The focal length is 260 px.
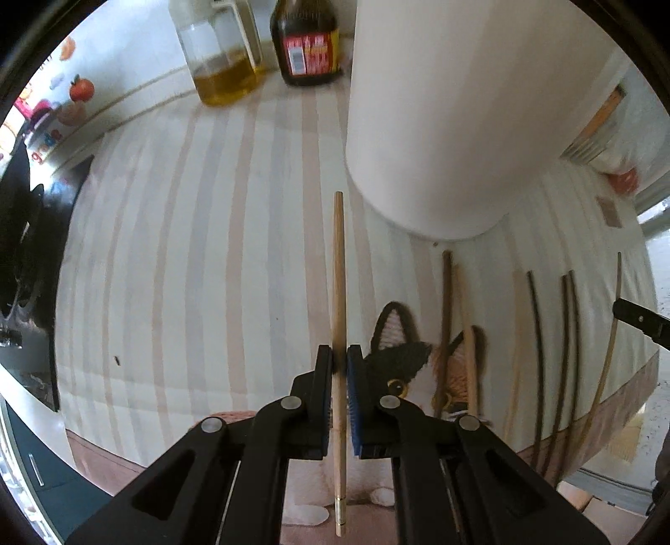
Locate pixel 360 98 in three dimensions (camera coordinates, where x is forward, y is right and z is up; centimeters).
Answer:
(12.1, 1.3, 10.9)

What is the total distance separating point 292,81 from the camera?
0.224 m

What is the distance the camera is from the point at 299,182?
20.8 centimetres

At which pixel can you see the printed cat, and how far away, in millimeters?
(401,360), 179 millimeters

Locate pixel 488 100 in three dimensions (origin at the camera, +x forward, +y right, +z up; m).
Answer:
(0.069, 0.059, 0.073)

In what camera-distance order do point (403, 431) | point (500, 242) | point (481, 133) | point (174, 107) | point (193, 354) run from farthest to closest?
point (174, 107) > point (500, 242) > point (193, 354) > point (481, 133) > point (403, 431)

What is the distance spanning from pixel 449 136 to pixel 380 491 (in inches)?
9.50

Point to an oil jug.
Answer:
(221, 55)

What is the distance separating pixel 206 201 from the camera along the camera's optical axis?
20.6 centimetres

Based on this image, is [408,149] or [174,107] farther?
[174,107]

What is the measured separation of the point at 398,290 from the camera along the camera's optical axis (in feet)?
0.623

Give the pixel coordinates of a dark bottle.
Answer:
(307, 42)

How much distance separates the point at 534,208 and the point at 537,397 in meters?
0.193

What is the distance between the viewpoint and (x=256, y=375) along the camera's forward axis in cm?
17.6

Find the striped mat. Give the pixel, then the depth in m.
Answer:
(188, 251), 0.196 m

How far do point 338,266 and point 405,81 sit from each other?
99mm

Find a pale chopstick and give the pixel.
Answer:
[338, 293]

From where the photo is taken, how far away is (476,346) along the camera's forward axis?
0.181 m

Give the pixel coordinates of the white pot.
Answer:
[452,125]

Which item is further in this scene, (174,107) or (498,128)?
(174,107)

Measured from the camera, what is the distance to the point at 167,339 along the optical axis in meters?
0.180

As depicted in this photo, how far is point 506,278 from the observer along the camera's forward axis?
0.192m

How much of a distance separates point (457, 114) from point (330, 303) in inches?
5.76
